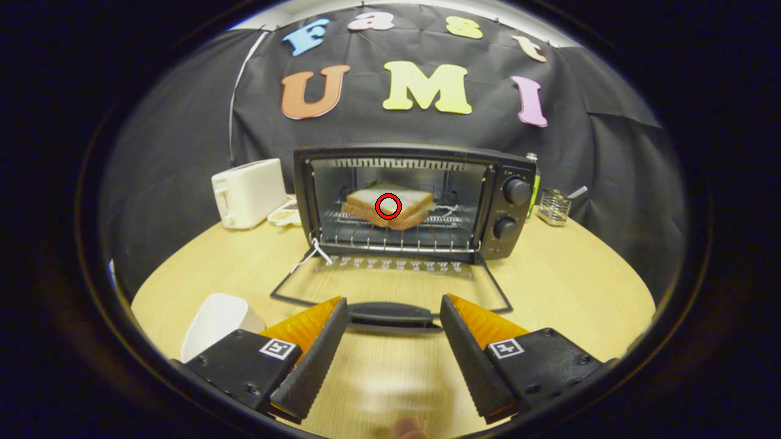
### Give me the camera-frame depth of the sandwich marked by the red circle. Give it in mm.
~268 millimetres

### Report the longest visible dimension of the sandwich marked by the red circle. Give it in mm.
~124 millimetres

